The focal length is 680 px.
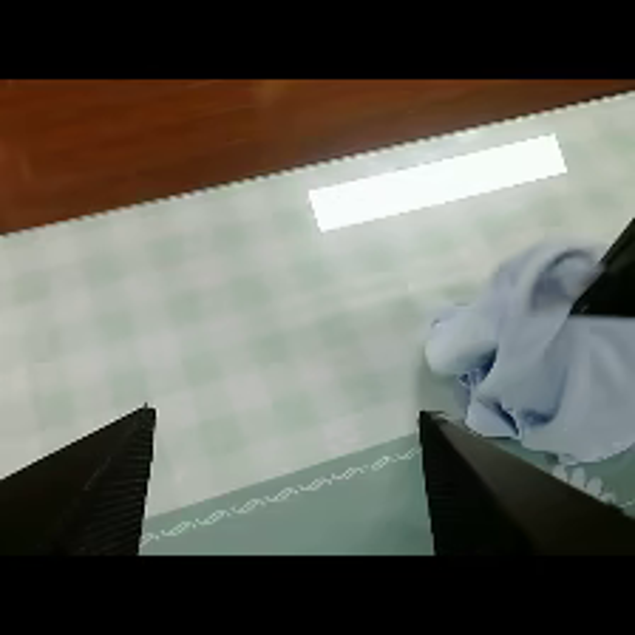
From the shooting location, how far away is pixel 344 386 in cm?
71.6

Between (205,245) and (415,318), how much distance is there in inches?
10.01

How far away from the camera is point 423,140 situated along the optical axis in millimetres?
882

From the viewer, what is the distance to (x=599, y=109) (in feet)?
3.032

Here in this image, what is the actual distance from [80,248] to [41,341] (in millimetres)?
123

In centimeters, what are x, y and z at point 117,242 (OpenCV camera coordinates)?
(-20.5, -9.9, 78.5)

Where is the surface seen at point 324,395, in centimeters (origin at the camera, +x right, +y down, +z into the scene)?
(3.0, 7.0, 71.1)

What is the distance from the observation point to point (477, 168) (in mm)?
862

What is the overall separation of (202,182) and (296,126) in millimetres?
152

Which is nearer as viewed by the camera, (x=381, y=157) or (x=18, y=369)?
(x=18, y=369)

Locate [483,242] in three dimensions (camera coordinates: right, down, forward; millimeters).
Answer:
(224, -103, 811)

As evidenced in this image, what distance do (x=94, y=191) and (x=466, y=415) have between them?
0.502 m

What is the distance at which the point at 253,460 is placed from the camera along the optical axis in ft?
2.212

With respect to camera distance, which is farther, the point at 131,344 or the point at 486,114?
the point at 486,114

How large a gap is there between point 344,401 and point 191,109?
0.445 meters

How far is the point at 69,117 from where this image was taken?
87.0 centimetres

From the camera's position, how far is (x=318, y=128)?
88.3 cm

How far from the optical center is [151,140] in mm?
859

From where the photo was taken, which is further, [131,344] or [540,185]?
[540,185]

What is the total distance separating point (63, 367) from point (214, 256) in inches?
8.09

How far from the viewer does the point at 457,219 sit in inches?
32.45
